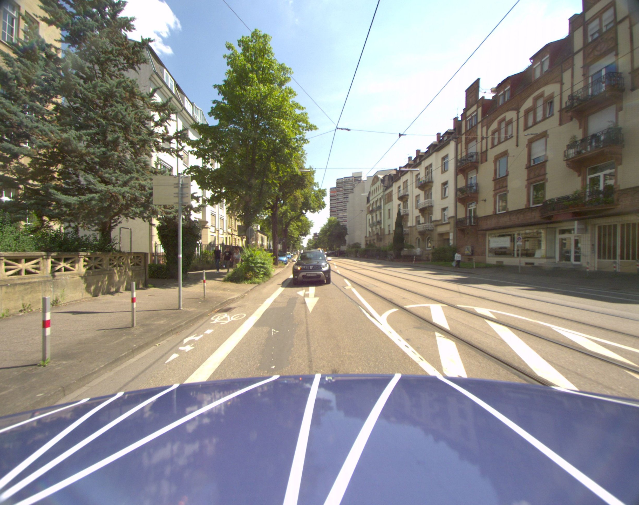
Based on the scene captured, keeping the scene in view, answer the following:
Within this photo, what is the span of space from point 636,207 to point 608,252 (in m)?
2.99

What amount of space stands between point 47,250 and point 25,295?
1.47 metres

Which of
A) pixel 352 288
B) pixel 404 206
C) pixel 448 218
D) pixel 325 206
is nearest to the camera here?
pixel 352 288

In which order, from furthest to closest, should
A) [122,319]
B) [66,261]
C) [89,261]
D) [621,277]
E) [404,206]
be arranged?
[404,206] → [621,277] → [89,261] → [66,261] → [122,319]

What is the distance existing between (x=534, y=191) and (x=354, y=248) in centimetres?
3916

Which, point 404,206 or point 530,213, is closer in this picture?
point 530,213

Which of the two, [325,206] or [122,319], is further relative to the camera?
[325,206]

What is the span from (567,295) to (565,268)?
36.8 feet

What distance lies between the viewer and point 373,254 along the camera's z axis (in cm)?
4896

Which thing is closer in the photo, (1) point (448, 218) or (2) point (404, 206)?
(1) point (448, 218)

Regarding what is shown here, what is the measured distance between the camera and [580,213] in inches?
649

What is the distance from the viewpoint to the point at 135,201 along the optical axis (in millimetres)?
7426

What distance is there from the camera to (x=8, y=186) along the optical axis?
6423 mm

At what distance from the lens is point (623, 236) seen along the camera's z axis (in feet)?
47.9

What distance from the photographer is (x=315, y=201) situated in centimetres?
3157

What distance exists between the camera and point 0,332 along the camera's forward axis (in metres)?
4.63

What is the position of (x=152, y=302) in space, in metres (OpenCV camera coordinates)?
(-5.32, 1.59, 7.48)

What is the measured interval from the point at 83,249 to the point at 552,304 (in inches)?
562

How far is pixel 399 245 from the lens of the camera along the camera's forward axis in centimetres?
3448

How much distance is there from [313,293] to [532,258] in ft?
68.5

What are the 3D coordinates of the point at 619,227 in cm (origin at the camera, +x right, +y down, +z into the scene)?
(1875, -154, 1486)

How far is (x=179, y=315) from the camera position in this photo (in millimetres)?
6081

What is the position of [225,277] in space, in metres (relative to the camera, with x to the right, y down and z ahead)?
(-5.86, 1.53, 14.67)
